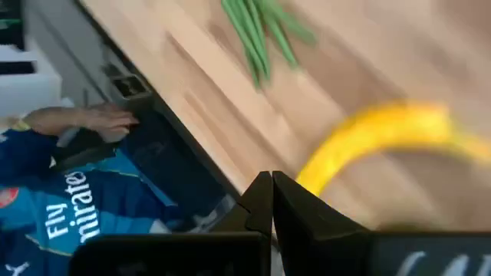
With respect to the gripper tips, the lateral displacement of the yellow banana at pixel <410, 126> is 11 centimeters to the right.
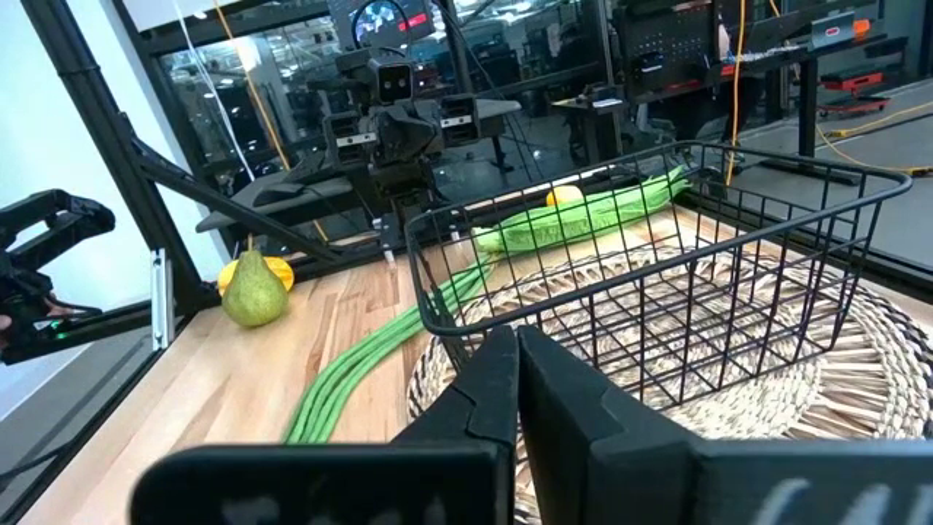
With respect to the gripper tips, the lateral displacement of the basket at pixel <710, 321> is 18 centimeters to the right.
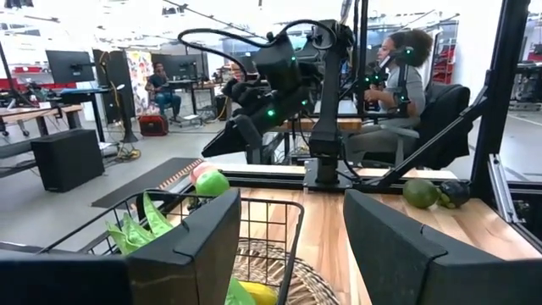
With respect to the gripper tips, the lateral displacement of the yellow fruit at pixel <260, 291> is 3 centimeters to the left.
